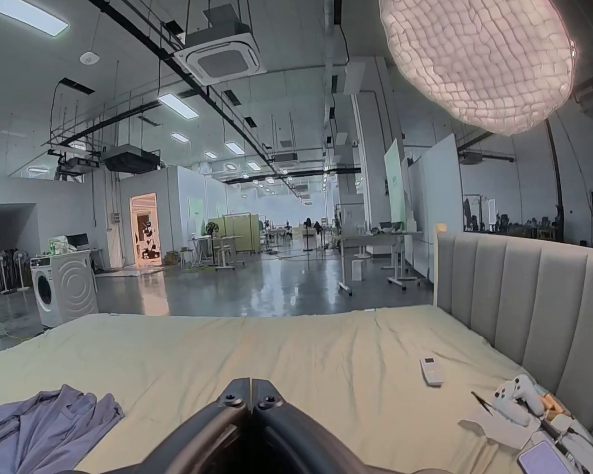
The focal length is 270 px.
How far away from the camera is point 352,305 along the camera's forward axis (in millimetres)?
2865

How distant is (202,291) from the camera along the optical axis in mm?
3930

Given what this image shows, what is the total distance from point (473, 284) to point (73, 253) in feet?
11.002

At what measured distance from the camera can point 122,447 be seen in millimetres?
332

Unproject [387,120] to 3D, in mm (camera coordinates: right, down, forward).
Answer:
(2304, -2877, 6031)

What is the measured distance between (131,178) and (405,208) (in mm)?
7615

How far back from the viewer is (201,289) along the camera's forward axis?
4.084 meters

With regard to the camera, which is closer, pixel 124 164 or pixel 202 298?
pixel 202 298

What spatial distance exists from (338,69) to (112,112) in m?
6.347

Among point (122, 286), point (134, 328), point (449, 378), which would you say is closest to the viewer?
point (449, 378)

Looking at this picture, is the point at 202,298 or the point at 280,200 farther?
the point at 280,200

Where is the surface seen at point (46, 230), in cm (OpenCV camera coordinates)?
(-664.5, -41.7, 496.4)

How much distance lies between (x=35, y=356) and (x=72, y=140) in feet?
21.906

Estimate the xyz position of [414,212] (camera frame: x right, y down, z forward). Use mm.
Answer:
(1936, -428, 4130)

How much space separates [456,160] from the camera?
2.441m

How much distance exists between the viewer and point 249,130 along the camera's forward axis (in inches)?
333.58

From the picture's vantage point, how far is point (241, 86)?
6.832 m

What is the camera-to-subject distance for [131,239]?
23.033 feet

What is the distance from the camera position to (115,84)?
504.1cm

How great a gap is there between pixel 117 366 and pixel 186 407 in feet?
1.190

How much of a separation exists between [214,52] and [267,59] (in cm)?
355.9

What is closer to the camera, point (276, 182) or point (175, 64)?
point (175, 64)

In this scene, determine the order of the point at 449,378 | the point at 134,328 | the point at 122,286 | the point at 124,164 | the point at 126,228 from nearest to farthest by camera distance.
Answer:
the point at 449,378 → the point at 134,328 → the point at 122,286 → the point at 124,164 → the point at 126,228
